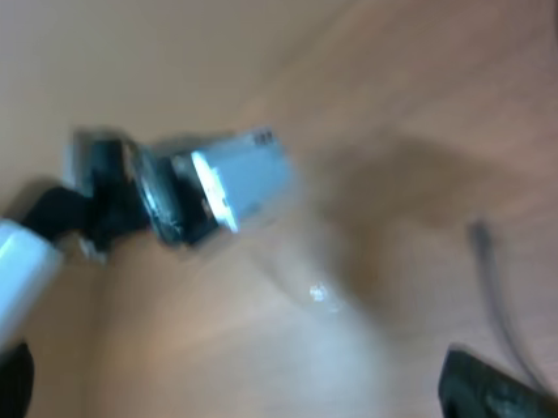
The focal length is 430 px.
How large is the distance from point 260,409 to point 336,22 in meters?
0.54

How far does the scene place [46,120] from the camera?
0.73 m

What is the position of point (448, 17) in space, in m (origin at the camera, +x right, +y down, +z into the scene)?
(0.187, -0.212, 0.490)

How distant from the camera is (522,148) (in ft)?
1.28

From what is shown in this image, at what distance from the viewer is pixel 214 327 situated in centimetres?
62.9

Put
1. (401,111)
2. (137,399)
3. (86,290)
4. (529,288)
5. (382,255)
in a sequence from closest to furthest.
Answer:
1. (529,288)
2. (382,255)
3. (401,111)
4. (137,399)
5. (86,290)

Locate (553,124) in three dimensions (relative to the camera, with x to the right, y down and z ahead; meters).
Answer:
(0.227, -0.070, 0.375)

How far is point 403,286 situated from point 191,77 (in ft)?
1.57

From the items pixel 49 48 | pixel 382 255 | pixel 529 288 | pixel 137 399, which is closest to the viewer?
pixel 529 288

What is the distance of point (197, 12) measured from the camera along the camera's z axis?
59.7cm

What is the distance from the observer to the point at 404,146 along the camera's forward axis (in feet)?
1.57

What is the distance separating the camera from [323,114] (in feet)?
1.96

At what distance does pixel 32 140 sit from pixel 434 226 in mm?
725

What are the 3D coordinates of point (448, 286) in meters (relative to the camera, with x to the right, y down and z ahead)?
(0.151, 0.070, 0.397)

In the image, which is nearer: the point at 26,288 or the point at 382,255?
the point at 26,288

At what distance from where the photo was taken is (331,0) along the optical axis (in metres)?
0.61

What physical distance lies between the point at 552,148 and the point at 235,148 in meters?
0.27

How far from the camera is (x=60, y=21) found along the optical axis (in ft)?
1.88

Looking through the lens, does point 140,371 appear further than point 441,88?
Yes

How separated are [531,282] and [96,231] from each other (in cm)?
40.1

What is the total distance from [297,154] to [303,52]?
0.18 meters

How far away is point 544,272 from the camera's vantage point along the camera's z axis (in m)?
0.35

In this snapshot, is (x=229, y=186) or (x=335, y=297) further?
(x=335, y=297)
